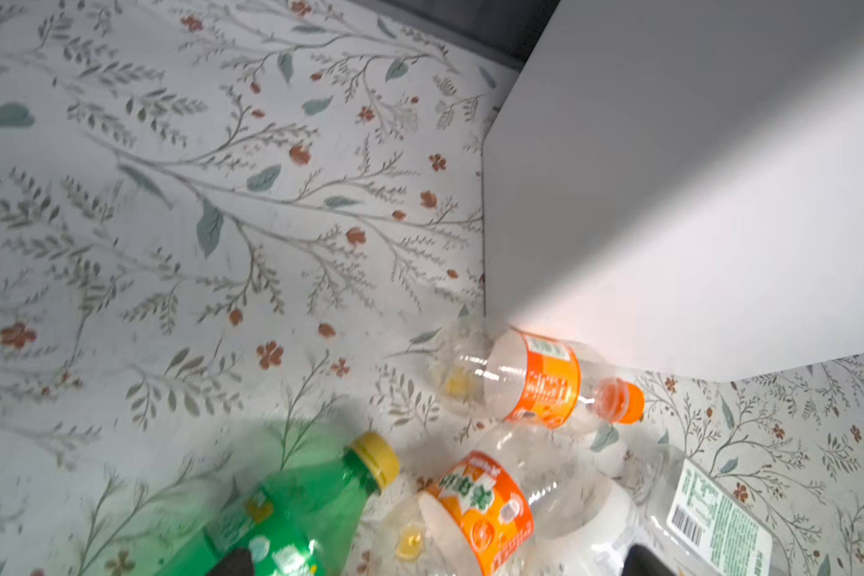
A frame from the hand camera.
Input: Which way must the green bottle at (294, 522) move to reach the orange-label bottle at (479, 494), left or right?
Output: Right
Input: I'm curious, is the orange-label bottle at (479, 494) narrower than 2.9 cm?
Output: No
